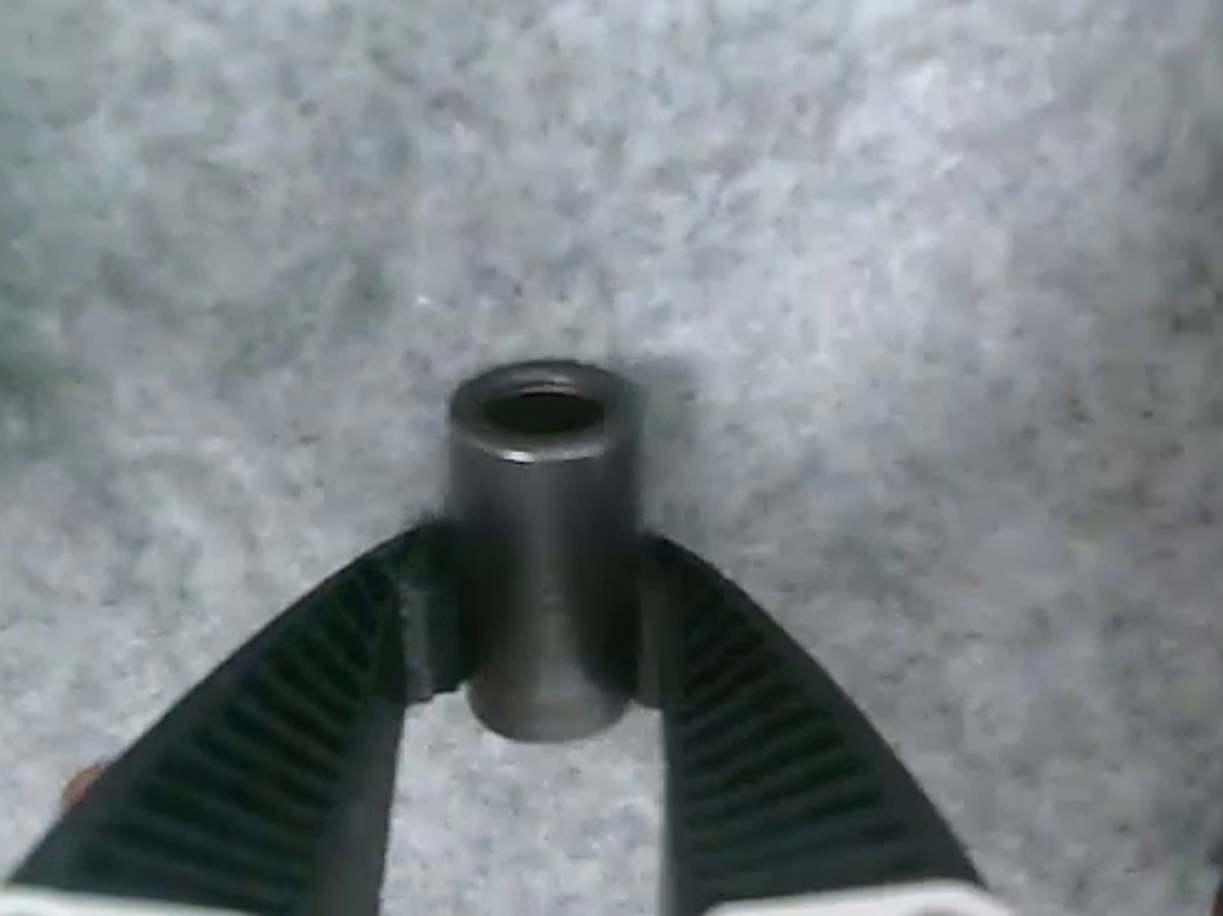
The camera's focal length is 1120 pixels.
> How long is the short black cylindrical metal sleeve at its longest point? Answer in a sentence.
Taking its longest dimension, the short black cylindrical metal sleeve measures about 3.9 cm.
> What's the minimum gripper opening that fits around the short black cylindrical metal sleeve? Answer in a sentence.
For the short black cylindrical metal sleeve, the width is 1.8 cm.
